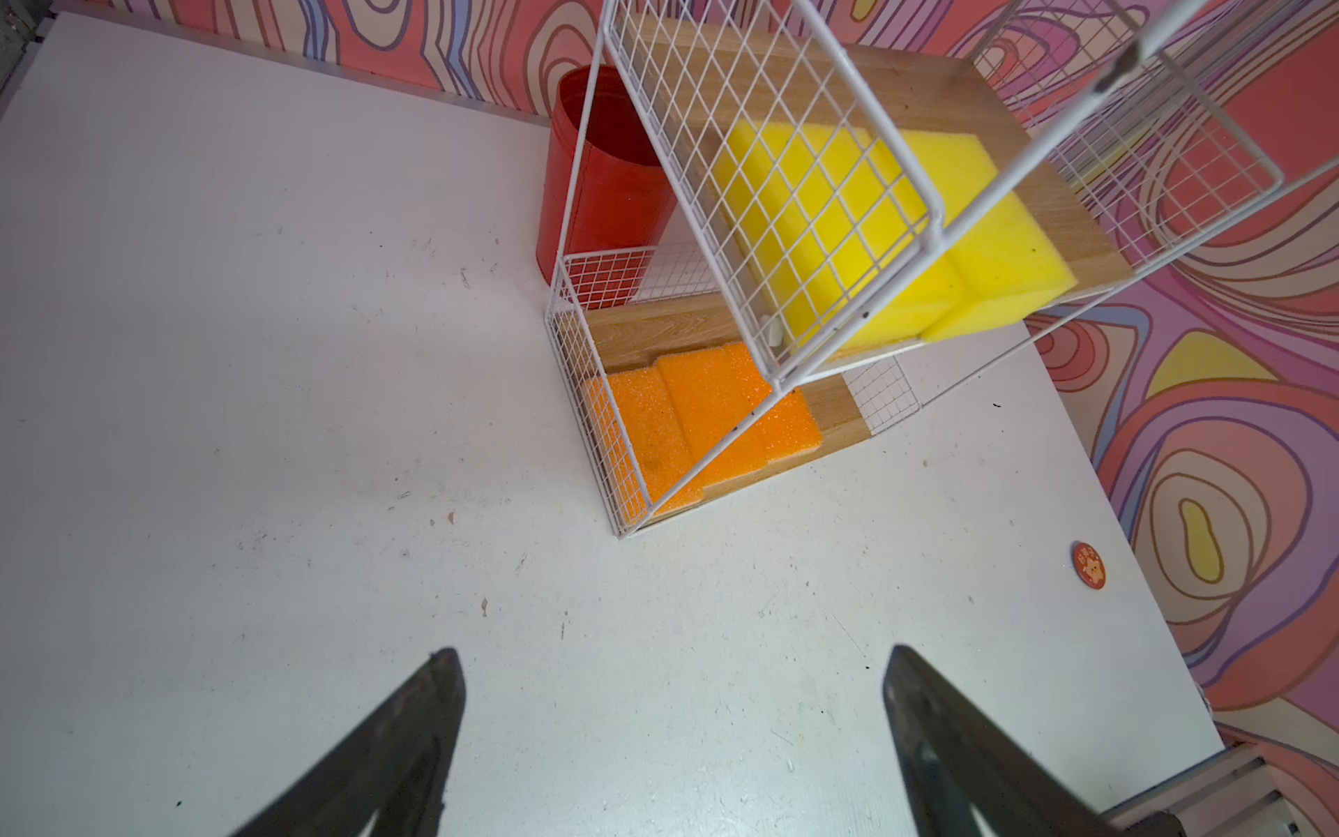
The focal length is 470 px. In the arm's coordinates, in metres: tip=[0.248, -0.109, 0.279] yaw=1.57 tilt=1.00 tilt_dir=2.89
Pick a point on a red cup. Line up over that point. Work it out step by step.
Red cup: pixel (625, 196)
Going straight down, the gripper lands at: (525, 680)
Offset right in the image ≈ 0.016 m
Offset up in the image ≈ 0.293 m
Image right, in the arm's axes = (cos(yaw), sin(yaw)) = (cos(1.57), sin(1.57)) = (0.001, 1.000)
Image up, in the arm's axes = (-sin(yaw), cos(yaw)) = (-1.000, 0.001)
Move = offset right × image right + offset up × image up = 0.016 × (0.001, 1.000) + 0.293 × (-1.000, 0.001) = (-0.293, 0.016) m
New position = tip + move = (0.248, -0.109) + (-0.293, 0.016) = (-0.045, -0.093) m
Length of the move = √((-0.293)² + 0.016²) = 0.293 m
Lined up before moving (within 0.02 m)? 0.293 ≥ 0.02, so no
